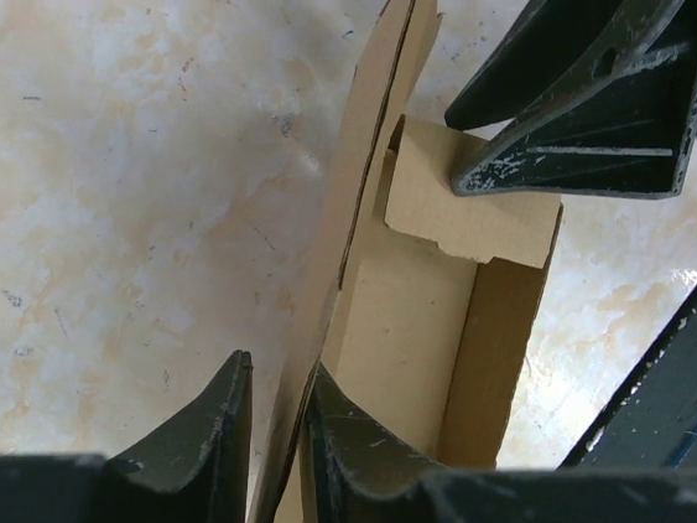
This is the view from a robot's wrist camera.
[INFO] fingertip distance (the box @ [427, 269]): 16.9 centimetres
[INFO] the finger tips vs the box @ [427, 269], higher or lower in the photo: lower
